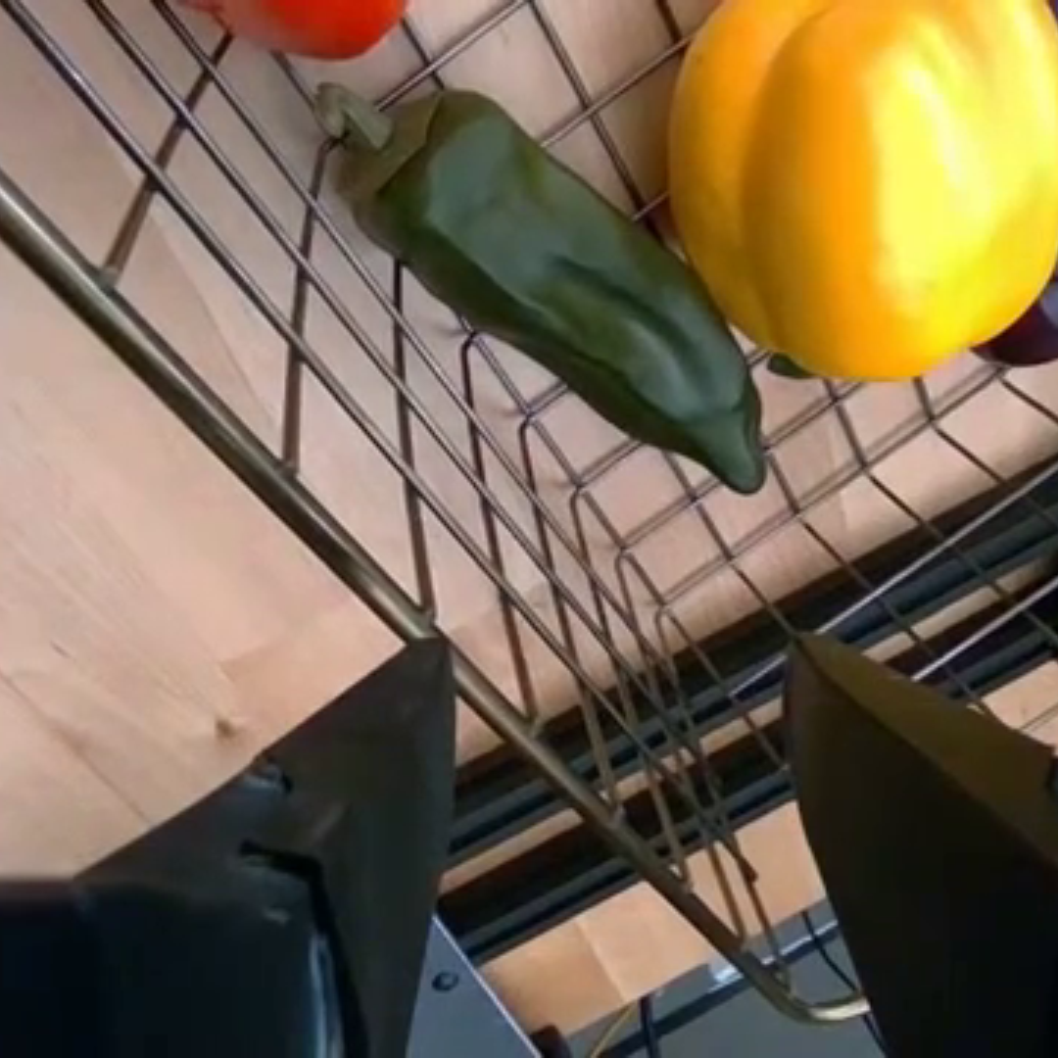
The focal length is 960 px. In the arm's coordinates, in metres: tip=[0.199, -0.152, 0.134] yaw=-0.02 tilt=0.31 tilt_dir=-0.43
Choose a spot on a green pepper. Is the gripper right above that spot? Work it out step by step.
Green pepper: at (565, 280)
Spot straight below the gripper: (387, 338)
Error right in the image ≈ 0.033 m
Error up in the image ≈ 0.021 m
Image right, in the arm's axes = (cos(yaw), sin(yaw)) = (cos(-0.02), sin(-0.02)) = (1.000, -0.020)
Image up, in the arm's axes = (-sin(yaw), cos(yaw)) = (0.020, 1.000)
Move = error right × image right + error up × image up = 0.033 × (1.000, -0.020) + 0.021 × (0.020, 1.000) = (0.033, 0.020) m
Goal = tip + move = (0.199, -0.152) + (0.033, 0.020) = (0.232, -0.132) m
Length of the move = √(0.033² + 0.020²) = 0.039 m
Lined up (within 0.02 m)? 0.039 ≥ 0.02, so no
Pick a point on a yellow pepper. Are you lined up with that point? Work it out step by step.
Yellow pepper: at (871, 177)
Spot straight below the gripper: (387, 338)
Error right in the image ≈ 0.081 m
Error up in the image ≈ 0.044 m
Image right, in the arm's axes = (cos(yaw), sin(yaw)) = (cos(-0.02), sin(-0.02)) = (1.000, -0.020)
Image up, in the arm's axes = (-sin(yaw), cos(yaw)) = (0.020, 1.000)
Move = error right × image right + error up × image up = 0.081 × (1.000, -0.020) + 0.044 × (0.020, 1.000) = (0.082, 0.042) m
Goal = tip + move = (0.199, -0.152) + (0.082, 0.042) = (0.281, -0.110) m
Length of the move = √(0.082² + 0.042²) = 0.092 m
Lined up (within 0.02 m)? 0.092 ≥ 0.02, so no
